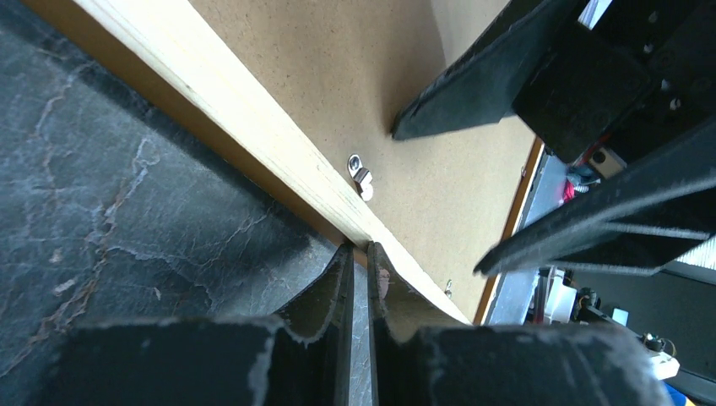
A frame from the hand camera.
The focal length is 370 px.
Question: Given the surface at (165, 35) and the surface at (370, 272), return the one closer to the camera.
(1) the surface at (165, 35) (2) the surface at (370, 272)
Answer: 1

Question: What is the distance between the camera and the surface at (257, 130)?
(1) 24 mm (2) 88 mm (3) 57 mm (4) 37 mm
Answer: 2

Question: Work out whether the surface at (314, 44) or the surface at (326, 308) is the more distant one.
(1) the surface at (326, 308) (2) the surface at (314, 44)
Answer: 2

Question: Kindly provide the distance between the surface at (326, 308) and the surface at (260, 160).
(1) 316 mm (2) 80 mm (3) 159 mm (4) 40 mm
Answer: 4

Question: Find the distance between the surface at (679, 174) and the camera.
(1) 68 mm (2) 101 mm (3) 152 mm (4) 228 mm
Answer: 2

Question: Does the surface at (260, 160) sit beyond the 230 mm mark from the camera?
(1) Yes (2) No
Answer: 2

